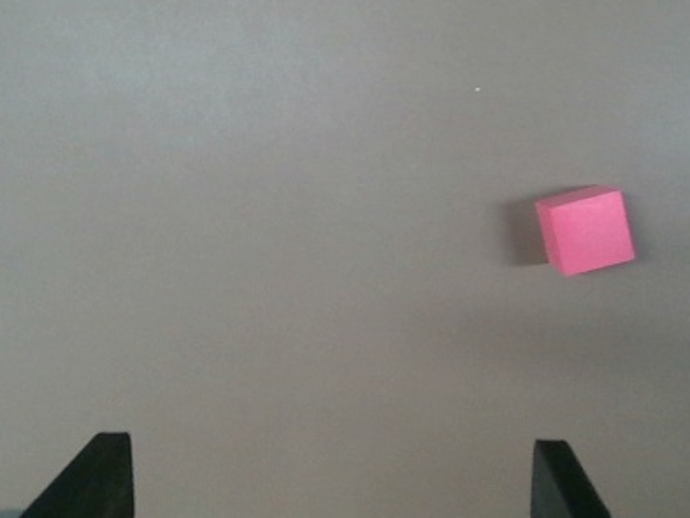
fingertips to the pink-red cube at (x=587, y=234) along approach axis - 39.9 cm
fingertip-to-pink-red cube at (x=587, y=234) lateral offset - 18.4 cm to the right
Hand cam up/down from the gripper axis for the pink-red cube at (x=587, y=234) - Up
